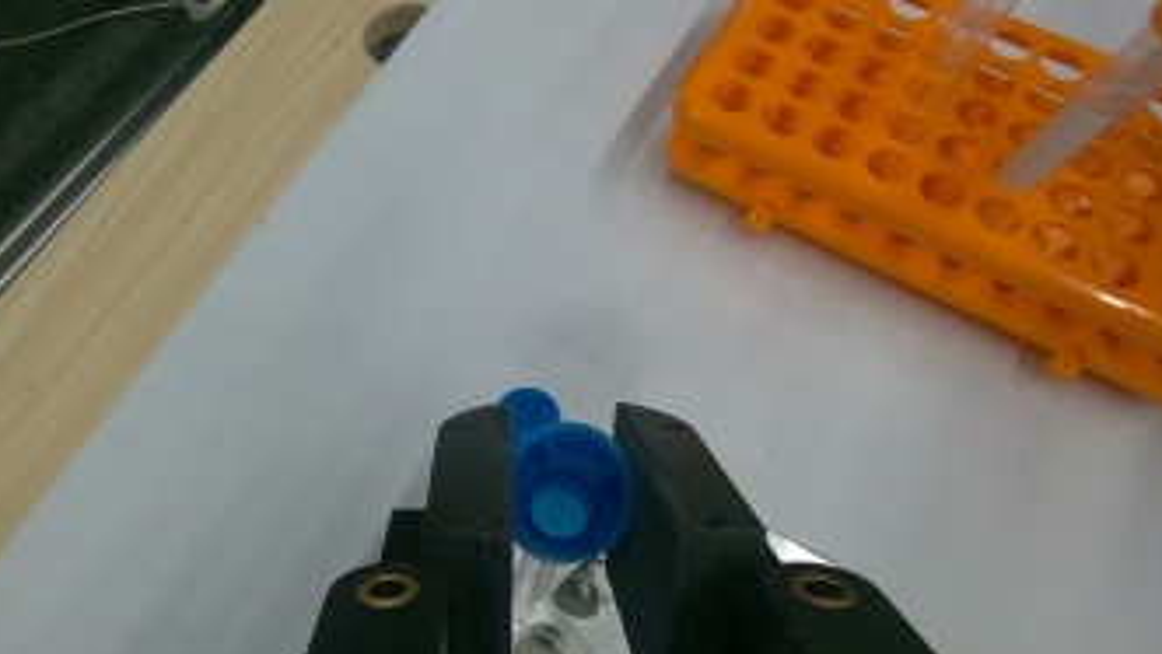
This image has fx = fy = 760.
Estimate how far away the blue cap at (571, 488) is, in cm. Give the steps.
True size ≈ 1.8 cm
Endpoints: (564, 423), (579, 562)
Size in the image = √((579 - 564)² + (562 - 423)²) = 140 px
Depth = focal length · true size / size in the image = 760 · 1.8 / 140 = 9.8 cm
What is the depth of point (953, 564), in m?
0.289
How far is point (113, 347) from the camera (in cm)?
34.6
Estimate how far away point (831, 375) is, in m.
0.317
